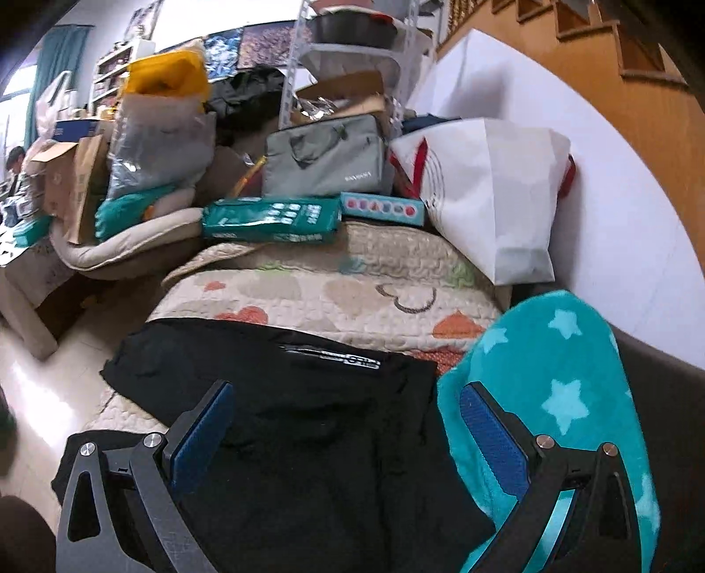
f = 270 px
Of the surface at (x=371, y=478) and the green package @ (x=273, y=221), which lies nearer to the camera?
The surface at (x=371, y=478).
depth from camera for the surface at (x=363, y=98)
About 69.3 cm.
Kindly provide the distance between the surface at (x=371, y=478) and the surface at (x=363, y=98).
About 95.6 cm.
Of the surface at (x=387, y=158) and the surface at (x=483, y=369), which one is farther from the camera?
The surface at (x=387, y=158).
In this photo, does the surface at (x=493, y=289) lie less than 40 cm from the point the shot was taken from? Reply YES or NO.
NO.
